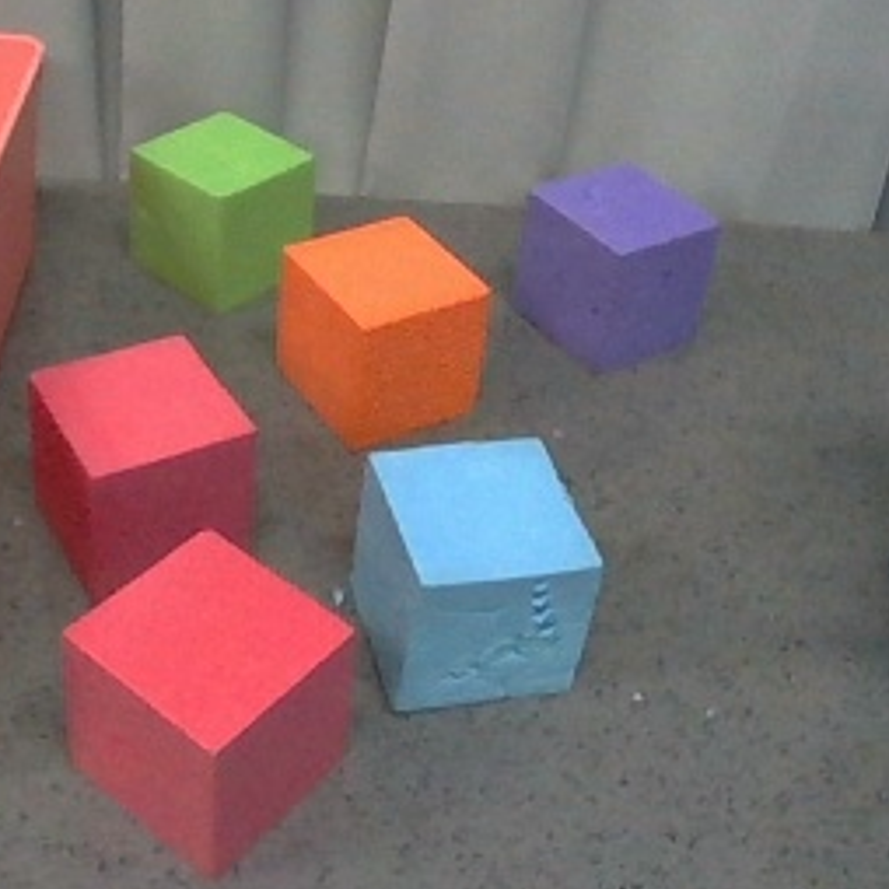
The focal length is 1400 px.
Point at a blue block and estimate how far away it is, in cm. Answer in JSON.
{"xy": [477, 572], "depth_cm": 41.5}
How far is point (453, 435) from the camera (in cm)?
56.4
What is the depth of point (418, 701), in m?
0.44
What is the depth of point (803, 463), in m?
0.56
